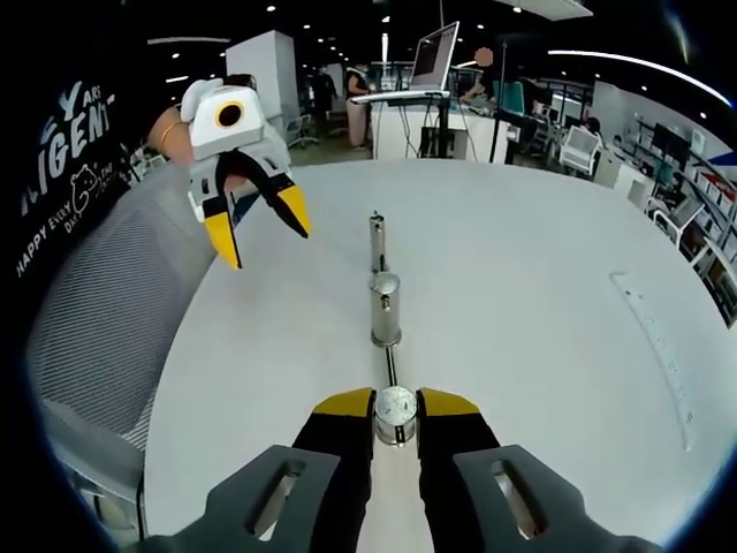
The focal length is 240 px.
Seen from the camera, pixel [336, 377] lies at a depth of 0.17 meters.
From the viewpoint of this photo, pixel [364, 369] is 0.18 meters away.
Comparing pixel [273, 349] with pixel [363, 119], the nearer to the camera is pixel [273, 349].
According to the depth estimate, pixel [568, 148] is 2.00 meters from the camera.
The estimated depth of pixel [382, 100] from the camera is 0.50 meters.
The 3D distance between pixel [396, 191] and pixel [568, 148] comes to 3.11 meters.
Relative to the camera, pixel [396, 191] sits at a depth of 0.40 meters.
